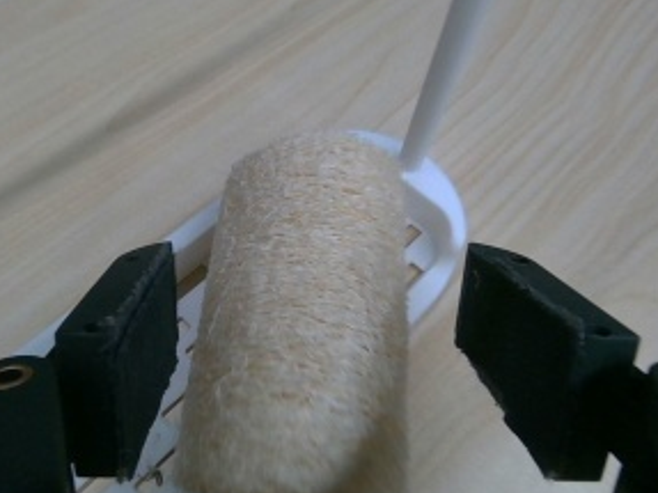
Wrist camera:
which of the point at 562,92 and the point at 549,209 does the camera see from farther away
the point at 562,92
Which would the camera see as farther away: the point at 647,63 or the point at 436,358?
the point at 647,63
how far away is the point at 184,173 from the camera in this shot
0.169 metres
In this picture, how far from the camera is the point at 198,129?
0.179 metres
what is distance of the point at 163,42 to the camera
0.199 metres
